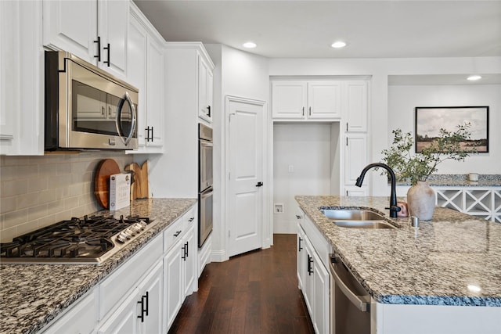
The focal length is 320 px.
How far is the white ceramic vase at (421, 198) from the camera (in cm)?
198.6
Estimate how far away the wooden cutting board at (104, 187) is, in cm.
236.5
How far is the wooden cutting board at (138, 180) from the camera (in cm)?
291.6
